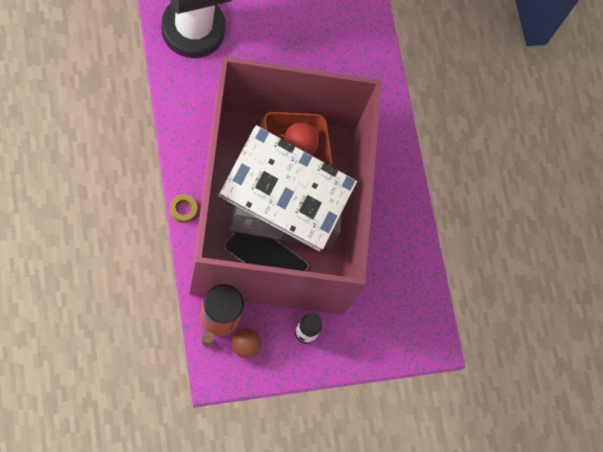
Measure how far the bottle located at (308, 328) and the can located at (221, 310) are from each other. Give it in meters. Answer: Roughly 0.16 metres.
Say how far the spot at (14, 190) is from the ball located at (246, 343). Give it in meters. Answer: Estimated: 1.14 metres.
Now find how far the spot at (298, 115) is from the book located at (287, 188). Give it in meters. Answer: Close to 0.17 metres.
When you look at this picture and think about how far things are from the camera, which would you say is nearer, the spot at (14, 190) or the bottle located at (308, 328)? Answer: That would be the bottle located at (308, 328).
